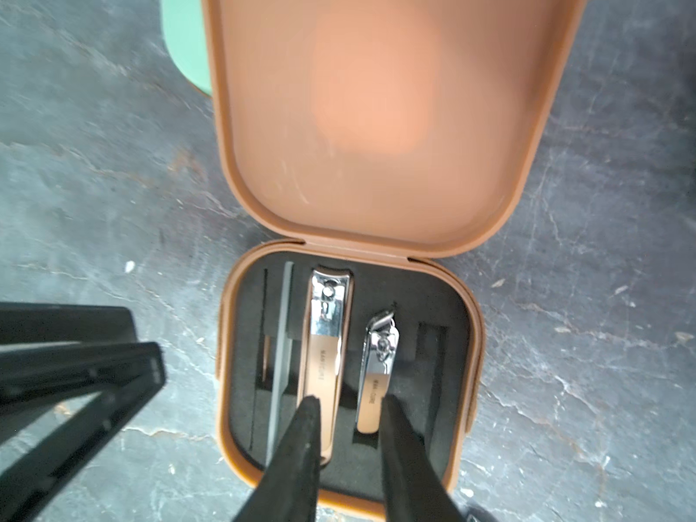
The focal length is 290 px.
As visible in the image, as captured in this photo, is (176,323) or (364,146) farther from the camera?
(176,323)

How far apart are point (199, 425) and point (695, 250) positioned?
0.24 m

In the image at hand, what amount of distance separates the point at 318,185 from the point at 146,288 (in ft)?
0.36

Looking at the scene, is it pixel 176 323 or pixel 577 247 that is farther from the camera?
pixel 176 323

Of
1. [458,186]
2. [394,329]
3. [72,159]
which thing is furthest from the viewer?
[72,159]

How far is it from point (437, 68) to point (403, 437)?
0.10 metres

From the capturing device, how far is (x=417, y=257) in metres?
0.12

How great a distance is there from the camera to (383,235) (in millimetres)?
116

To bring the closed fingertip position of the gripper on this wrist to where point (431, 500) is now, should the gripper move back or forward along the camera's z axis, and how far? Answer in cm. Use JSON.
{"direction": "back", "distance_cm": 3.7}

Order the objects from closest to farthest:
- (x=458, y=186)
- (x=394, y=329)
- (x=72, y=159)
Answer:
(x=458, y=186) → (x=394, y=329) → (x=72, y=159)

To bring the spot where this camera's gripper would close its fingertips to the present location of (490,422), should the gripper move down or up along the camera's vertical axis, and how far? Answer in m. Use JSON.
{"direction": "down", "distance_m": 0.022}

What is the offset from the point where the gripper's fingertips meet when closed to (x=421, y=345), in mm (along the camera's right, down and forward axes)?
(29, -15, 28)

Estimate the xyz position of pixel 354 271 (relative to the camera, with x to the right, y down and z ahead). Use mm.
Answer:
(3, 4, 123)

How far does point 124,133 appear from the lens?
0.473 feet

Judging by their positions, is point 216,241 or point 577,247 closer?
point 577,247

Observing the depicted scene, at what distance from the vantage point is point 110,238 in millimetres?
152

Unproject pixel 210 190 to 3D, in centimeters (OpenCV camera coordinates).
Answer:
(-6.7, -3.2, 14.2)

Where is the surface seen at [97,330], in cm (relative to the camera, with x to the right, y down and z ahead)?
(-8.7, 2.3, 10.3)

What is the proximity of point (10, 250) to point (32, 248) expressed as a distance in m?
0.01

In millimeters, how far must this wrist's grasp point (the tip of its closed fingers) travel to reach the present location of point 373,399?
36

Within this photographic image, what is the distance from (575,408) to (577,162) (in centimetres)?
10.1

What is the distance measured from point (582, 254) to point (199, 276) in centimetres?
17.7

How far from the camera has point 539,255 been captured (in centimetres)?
12.7

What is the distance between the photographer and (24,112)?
150mm

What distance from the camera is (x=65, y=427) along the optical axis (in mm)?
78

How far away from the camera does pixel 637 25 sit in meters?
0.11

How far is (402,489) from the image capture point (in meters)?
0.07
